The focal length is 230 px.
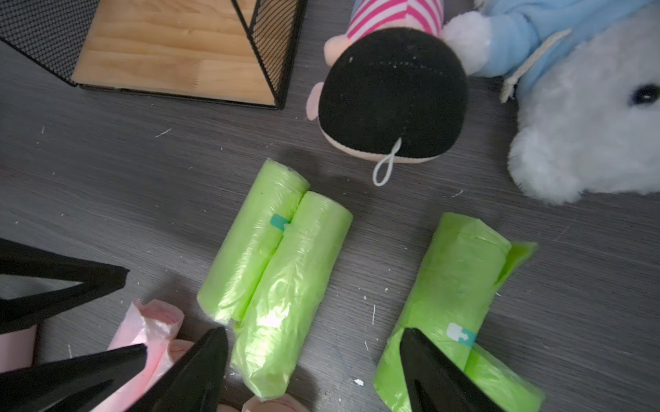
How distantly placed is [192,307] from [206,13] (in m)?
0.324

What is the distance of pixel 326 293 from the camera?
225 mm

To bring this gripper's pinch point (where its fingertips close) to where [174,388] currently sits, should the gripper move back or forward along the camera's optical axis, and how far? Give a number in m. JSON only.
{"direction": "back", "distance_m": 0.031}

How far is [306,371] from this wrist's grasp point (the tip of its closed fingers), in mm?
152

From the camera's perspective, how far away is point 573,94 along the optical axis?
158 mm

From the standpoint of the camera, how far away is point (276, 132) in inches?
10.36

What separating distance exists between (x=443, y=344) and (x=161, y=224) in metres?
0.296

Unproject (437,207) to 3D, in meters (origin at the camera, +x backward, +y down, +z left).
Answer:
(-0.222, 0.000, -0.115)

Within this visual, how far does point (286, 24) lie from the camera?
0.253 meters

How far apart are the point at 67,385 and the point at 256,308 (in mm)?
106

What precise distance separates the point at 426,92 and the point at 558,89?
0.103 m

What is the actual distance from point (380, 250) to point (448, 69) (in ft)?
0.477

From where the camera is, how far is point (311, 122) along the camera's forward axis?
10.18 inches

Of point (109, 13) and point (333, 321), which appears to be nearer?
point (333, 321)

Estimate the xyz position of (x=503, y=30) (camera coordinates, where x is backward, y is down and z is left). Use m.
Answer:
(-0.182, -0.131, -0.147)

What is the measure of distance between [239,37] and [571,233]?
0.382 metres

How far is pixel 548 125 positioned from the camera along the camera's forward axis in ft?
0.554

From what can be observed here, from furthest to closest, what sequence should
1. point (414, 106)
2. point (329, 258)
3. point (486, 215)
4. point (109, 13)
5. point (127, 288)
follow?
1. point (109, 13)
2. point (127, 288)
3. point (486, 215)
4. point (329, 258)
5. point (414, 106)

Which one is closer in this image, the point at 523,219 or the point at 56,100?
the point at 523,219

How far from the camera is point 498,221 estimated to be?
21.1 cm

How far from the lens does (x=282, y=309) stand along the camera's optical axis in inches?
7.14

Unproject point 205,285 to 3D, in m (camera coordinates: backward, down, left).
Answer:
(-0.205, 0.064, 0.100)

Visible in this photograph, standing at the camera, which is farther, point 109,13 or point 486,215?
point 109,13

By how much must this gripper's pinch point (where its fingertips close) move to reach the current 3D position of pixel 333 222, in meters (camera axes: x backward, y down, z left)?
(-0.095, -0.039, -0.013)

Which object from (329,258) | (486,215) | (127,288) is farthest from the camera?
(127,288)

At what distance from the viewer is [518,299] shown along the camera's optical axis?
0.650 feet

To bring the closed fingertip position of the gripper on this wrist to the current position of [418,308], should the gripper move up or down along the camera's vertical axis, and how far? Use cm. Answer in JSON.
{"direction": "down", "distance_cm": 2.1}
